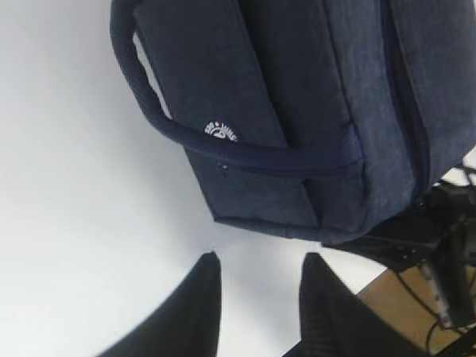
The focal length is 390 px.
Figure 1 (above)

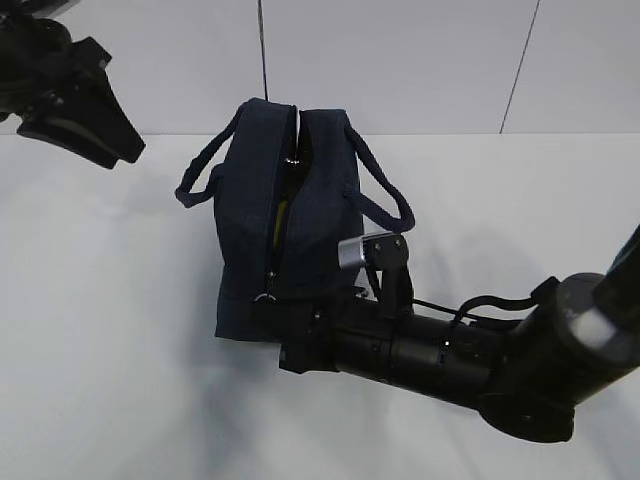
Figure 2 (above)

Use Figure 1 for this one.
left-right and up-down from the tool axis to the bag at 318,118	right by 0.028m / up by 0.032m
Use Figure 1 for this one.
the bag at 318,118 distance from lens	0.187m
